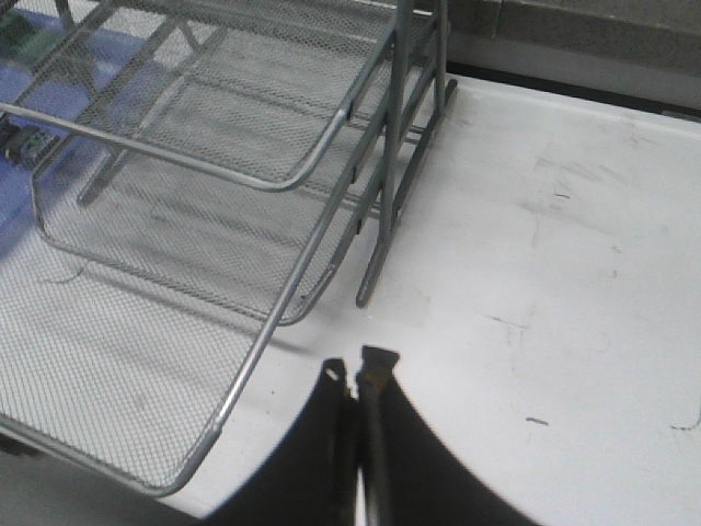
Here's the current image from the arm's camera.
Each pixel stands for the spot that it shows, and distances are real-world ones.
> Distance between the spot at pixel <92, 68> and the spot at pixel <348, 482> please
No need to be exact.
369 millimetres
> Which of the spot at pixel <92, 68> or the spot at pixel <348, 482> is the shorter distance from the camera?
the spot at pixel <348, 482>
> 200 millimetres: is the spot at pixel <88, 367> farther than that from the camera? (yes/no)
yes
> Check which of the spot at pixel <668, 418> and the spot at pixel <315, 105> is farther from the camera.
the spot at pixel <668, 418>
